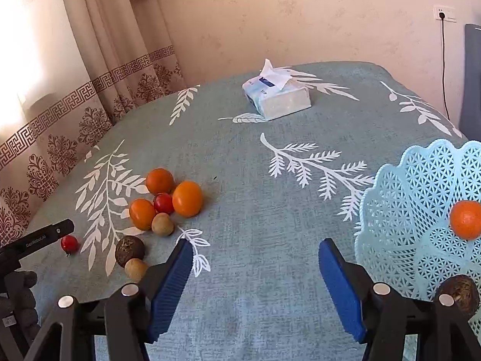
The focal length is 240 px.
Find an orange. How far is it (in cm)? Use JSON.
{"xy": [186, 195], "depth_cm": 26.0}
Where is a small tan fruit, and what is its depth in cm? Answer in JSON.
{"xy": [163, 227], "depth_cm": 24.5}
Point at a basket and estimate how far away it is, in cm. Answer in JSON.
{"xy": [406, 244], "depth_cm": 17.1}
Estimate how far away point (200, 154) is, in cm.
36.8
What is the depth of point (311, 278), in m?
0.18
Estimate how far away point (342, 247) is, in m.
0.19
